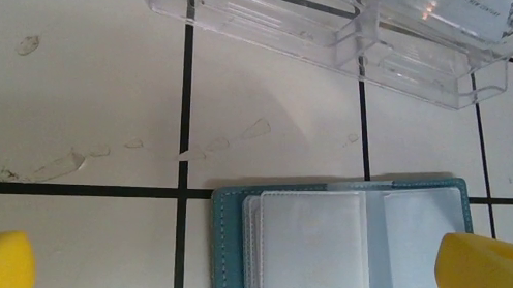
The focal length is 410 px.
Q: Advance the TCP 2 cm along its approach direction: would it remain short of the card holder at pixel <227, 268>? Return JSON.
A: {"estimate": true}
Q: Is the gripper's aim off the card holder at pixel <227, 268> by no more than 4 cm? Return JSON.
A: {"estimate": false}
